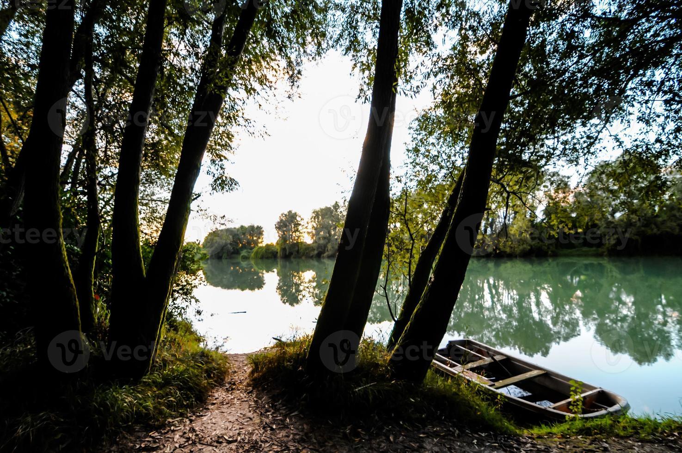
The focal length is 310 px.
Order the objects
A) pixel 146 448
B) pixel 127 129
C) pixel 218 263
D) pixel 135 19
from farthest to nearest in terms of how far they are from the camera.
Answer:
pixel 218 263
pixel 135 19
pixel 127 129
pixel 146 448

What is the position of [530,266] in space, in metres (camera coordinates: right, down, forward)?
(17.29, 3.61, 28.11)

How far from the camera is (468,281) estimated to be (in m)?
20.3

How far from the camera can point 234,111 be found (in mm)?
4984

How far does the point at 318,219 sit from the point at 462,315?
1104 inches

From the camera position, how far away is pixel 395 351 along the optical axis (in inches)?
144

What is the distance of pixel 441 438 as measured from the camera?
2830 mm

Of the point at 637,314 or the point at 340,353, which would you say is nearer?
the point at 340,353

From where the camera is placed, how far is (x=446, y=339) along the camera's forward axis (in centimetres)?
897

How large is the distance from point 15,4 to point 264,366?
5547mm

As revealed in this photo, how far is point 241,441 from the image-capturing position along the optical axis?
2709 millimetres

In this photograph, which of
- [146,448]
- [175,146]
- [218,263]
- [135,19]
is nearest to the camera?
[146,448]

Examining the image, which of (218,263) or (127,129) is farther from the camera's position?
(218,263)

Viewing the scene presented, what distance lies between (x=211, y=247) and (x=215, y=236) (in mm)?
46241

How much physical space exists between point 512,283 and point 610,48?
1835cm

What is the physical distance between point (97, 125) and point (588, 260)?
37.7m

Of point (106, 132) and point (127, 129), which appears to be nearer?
point (127, 129)

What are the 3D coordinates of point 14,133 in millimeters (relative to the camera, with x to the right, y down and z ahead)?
(-5100, -1446, 4797)

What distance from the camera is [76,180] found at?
4.75 meters

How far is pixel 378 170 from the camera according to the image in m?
3.33

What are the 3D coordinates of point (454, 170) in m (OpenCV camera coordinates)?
(2.24, -1.11, 6.06)

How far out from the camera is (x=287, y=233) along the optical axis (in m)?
43.9

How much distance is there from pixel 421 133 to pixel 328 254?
31737mm
